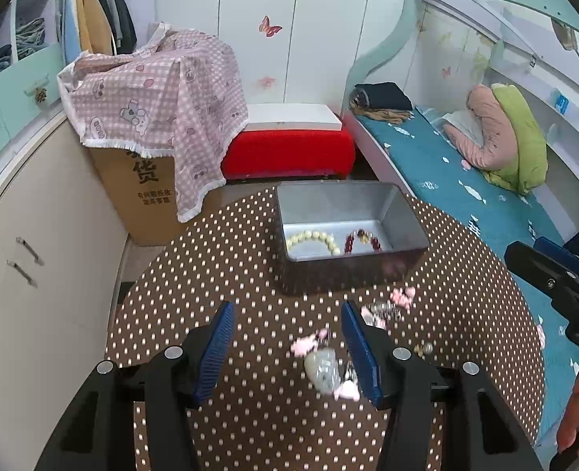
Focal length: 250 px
Distance from camera: which is greater, the red bench seen at 288,152 or the grey metal tin seen at 401,215? the red bench
Which is further off, the spot at pixel 300,218 or the pink checked cloth seen at 156,109? the pink checked cloth seen at 156,109
Which is farther out, the round brown polka-dot table seen at 229,256 or the pale pendant seen at 322,369? the round brown polka-dot table
distance from the round brown polka-dot table seen at 229,256 to the pink checked cloth seen at 156,109? approximately 60.1 cm
